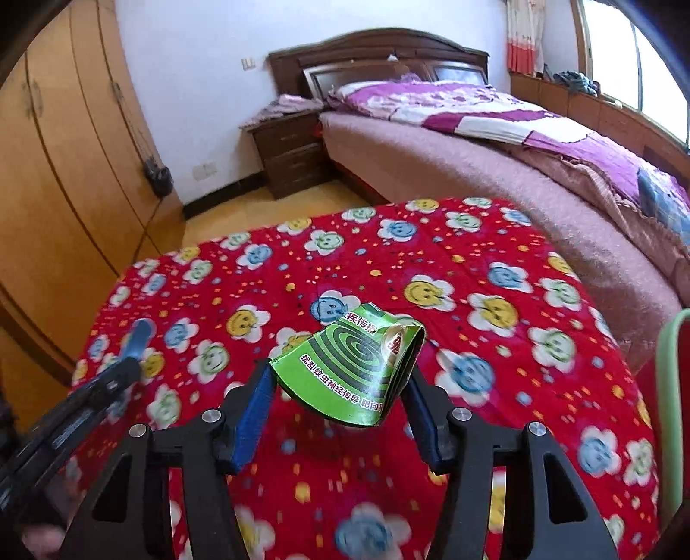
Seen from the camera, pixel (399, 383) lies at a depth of 4 in.
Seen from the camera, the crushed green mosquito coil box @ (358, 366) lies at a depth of 4 in.
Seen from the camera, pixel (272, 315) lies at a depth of 8 in.
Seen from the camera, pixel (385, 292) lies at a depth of 8 in.
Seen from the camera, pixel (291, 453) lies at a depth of 5 in.
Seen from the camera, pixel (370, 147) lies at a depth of 39 in.
